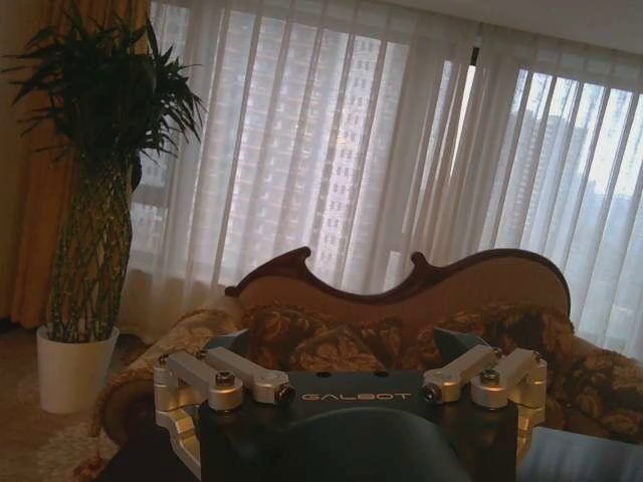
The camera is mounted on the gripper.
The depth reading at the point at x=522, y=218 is 2.56 metres.
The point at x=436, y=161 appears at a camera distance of 2.50 metres.
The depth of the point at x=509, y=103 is 2.50 metres.
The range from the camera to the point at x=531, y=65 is 2.47 metres.
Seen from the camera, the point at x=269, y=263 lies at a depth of 1.94 metres.
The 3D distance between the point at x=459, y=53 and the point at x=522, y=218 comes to 1.12 metres.
